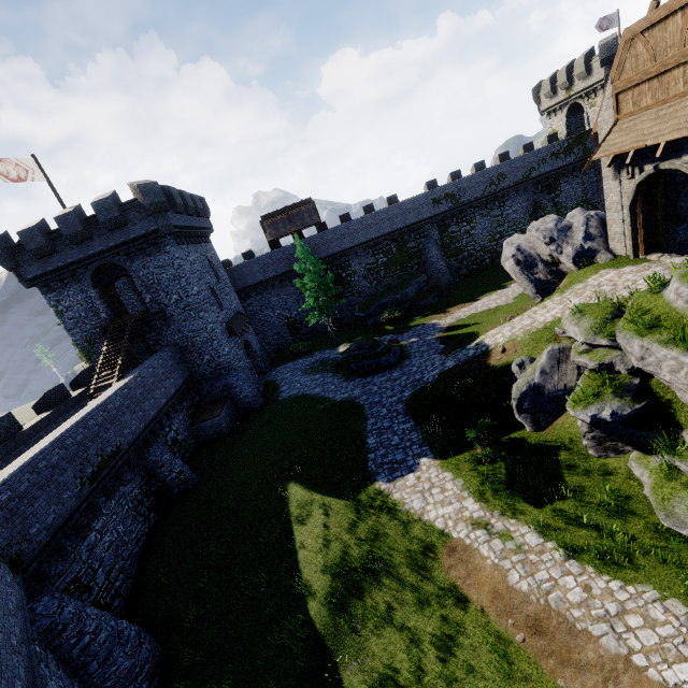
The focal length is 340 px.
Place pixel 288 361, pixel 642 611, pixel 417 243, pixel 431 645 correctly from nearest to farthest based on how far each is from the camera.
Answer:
pixel 642 611
pixel 431 645
pixel 288 361
pixel 417 243

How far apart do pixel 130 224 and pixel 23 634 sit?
850 inches

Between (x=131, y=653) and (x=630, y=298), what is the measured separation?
2230 cm

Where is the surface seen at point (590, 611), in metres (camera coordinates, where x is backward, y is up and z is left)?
(-8.23, -6.39, -5.91)

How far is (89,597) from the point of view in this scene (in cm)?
1309

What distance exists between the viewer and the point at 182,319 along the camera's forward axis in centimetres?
2520

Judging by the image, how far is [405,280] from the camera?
3616 cm

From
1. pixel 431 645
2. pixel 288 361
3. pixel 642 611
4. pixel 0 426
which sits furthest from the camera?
pixel 288 361

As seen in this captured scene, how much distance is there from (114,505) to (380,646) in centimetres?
1282

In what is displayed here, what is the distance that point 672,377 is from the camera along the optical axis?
9.15 m

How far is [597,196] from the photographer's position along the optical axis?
39062 mm

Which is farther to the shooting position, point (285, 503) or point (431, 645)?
point (285, 503)

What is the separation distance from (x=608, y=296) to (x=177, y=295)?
25.3 meters

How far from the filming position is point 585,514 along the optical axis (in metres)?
10.3

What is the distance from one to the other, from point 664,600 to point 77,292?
32.0 m

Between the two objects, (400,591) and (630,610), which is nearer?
(630,610)

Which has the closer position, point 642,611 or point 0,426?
point 642,611

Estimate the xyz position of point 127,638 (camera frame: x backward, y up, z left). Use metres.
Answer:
(-12.11, -10.35, 7.63)

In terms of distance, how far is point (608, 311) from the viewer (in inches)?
478

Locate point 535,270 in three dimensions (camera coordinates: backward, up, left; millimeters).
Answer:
(-20047, 4291, -11182)

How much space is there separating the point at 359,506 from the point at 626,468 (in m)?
9.19

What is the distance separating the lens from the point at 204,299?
25672 millimetres

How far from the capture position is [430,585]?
10.9 meters
